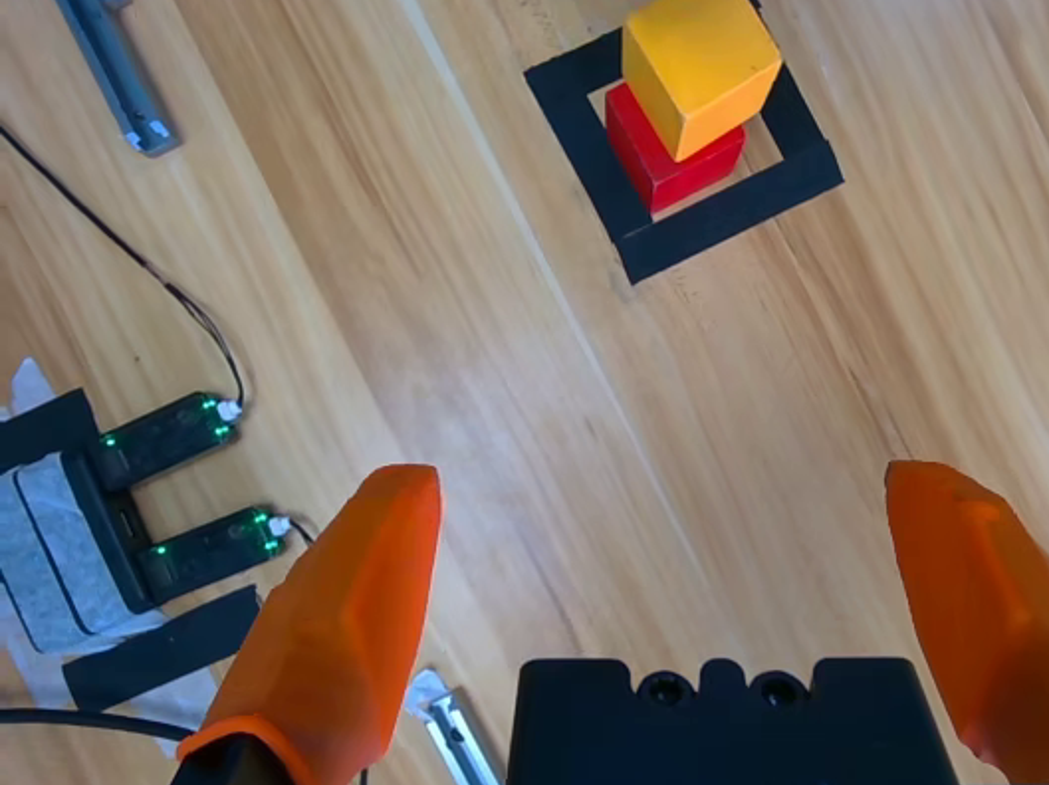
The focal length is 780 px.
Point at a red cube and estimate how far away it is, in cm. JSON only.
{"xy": [663, 181], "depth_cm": 30.2}
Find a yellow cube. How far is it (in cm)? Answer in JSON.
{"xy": [699, 48], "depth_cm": 25.2}
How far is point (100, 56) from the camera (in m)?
0.311
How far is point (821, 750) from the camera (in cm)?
7.3
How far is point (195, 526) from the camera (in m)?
0.329
